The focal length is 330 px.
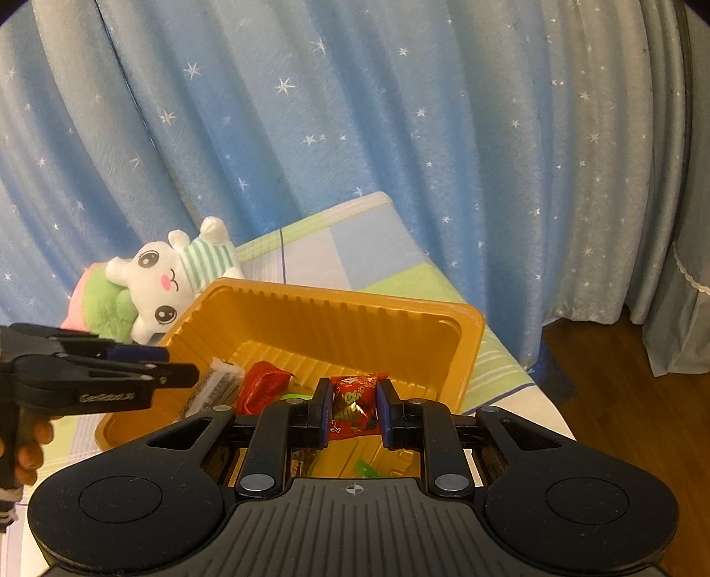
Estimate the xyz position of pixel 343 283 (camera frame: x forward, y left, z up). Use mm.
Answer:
(370, 10, 27)

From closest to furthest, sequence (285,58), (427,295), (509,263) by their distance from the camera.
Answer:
(427,295) → (285,58) → (509,263)

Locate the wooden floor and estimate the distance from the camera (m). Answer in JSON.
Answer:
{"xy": [621, 355], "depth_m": 0.890}

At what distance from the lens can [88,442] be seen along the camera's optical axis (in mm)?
308

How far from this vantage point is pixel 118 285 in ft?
1.255

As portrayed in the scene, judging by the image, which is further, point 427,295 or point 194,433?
point 427,295

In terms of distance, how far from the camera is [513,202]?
62.1cm

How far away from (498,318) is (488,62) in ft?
2.256

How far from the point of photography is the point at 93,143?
0.368m

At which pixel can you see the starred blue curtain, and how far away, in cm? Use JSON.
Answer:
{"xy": [355, 133], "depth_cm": 49.2}

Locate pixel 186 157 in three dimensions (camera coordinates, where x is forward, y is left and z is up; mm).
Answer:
(477, 284, 257)

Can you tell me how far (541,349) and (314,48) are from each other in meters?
1.121

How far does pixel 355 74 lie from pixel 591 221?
2.584 feet

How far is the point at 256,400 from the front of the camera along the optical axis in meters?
0.249

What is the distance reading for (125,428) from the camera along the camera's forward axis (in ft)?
0.789

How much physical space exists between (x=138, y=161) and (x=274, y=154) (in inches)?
9.56

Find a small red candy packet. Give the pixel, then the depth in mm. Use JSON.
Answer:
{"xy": [354, 409], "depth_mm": 131}

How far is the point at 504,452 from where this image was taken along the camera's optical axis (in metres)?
0.064

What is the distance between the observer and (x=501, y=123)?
51.2 centimetres

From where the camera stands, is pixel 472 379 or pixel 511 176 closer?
pixel 472 379
